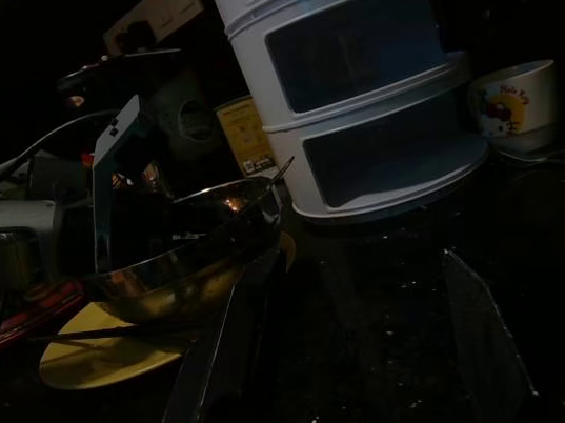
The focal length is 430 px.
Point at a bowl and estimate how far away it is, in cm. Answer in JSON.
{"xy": [186, 284], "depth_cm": 27.2}
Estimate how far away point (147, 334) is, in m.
0.302
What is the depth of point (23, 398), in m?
0.314
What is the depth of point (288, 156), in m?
0.434
